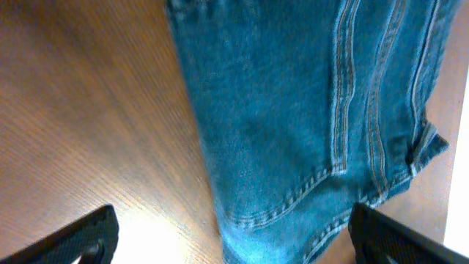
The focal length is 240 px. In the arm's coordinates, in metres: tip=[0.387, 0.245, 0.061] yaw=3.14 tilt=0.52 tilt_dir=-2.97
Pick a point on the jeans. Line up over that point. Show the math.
Jeans: at (310, 72)
Where the gripper would land: (176, 146)
Offset right in the image ≈ 0.062 m
Offset up in the image ≈ 0.050 m
Image right, in the arm's axes = (cos(yaw), sin(yaw)) = (cos(3.14), sin(3.14)) = (-1.000, 0.002)
Image up, in the arm's axes = (-sin(yaw), cos(yaw)) = (-0.002, -1.000)
Move = offset right * image right + offset up * image up = 0.062 * (-1.000, 0.002) + 0.050 * (-0.002, -1.000) = (-0.062, -0.050) m
Target = tip + move = (0.387, 0.245) + (-0.062, -0.050) = (0.325, 0.195) m
Distance to move = sqrt((-0.062)^2 + (-0.050)^2) = 0.080 m
Lined up to begin with (within 0.02 m)? 0.080 >= 0.02, so no
